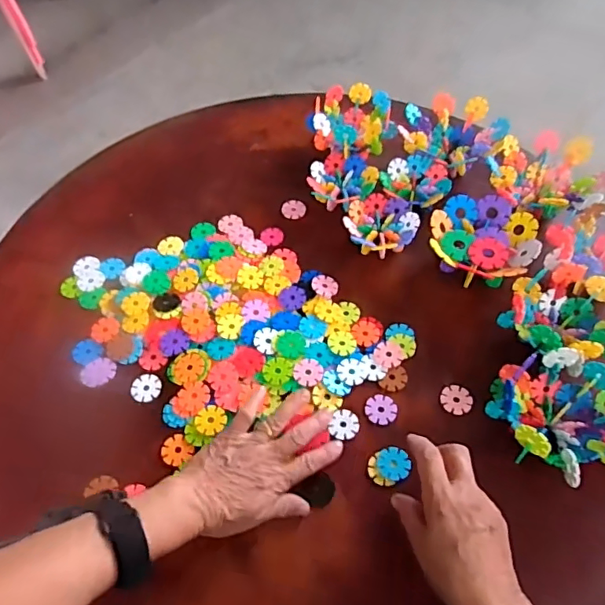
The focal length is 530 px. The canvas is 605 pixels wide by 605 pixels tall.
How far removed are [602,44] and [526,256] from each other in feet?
5.233

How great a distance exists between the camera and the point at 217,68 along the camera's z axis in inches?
67.14

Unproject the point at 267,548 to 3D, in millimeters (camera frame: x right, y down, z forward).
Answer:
(-31, 215, 462)

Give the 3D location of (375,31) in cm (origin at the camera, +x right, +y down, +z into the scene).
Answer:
(24.3, -90.4, 175.8)

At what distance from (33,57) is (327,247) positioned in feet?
4.921

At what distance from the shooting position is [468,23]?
6.072 feet

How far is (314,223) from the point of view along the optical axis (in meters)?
0.690

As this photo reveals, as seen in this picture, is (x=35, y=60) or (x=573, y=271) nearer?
(x=573, y=271)

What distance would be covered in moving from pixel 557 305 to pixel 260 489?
0.367 meters

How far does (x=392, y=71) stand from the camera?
5.526 ft

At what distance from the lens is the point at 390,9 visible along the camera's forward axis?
1.863 metres

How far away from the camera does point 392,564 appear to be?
451 millimetres

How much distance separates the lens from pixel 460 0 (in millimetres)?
1952

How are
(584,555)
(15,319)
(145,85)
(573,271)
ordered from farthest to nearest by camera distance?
(145,85), (15,319), (573,271), (584,555)

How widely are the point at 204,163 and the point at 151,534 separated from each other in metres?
0.520

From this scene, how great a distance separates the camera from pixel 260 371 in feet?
1.830

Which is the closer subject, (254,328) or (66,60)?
(254,328)

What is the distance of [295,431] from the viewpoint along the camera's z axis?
48.9 cm

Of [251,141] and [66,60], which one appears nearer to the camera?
[251,141]

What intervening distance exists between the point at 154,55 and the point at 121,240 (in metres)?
1.381

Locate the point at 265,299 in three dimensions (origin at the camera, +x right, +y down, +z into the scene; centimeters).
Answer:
(-4.2, -0.3, 61.1)

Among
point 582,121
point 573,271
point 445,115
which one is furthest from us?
point 582,121

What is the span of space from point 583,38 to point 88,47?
1.695m
